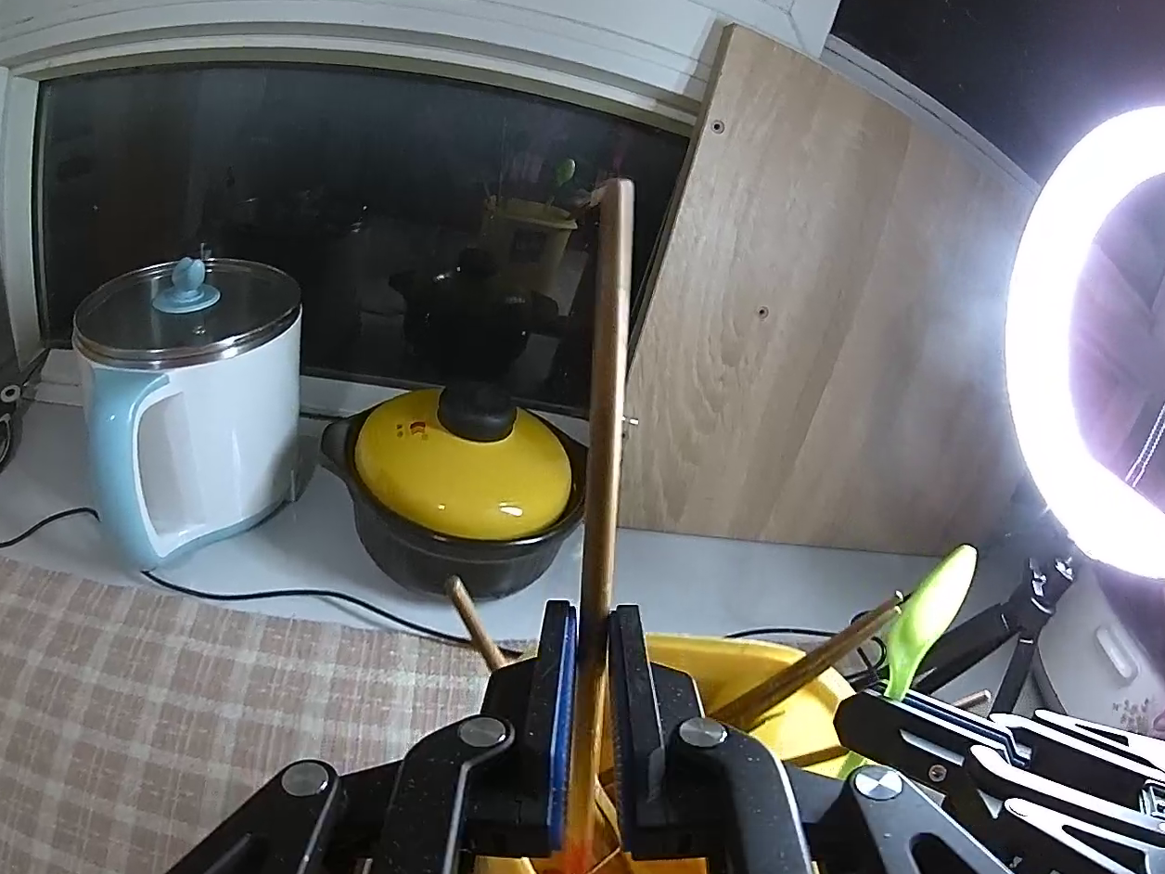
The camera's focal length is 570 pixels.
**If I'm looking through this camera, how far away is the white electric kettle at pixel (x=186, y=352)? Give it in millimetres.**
Estimated at 250 mm.

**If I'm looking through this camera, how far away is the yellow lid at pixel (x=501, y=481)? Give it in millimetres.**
Estimated at 335 mm.

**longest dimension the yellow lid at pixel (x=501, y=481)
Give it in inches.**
Approximately 5.5 in.

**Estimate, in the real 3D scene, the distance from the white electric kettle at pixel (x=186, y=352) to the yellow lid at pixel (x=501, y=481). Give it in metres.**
0.200 m or so.

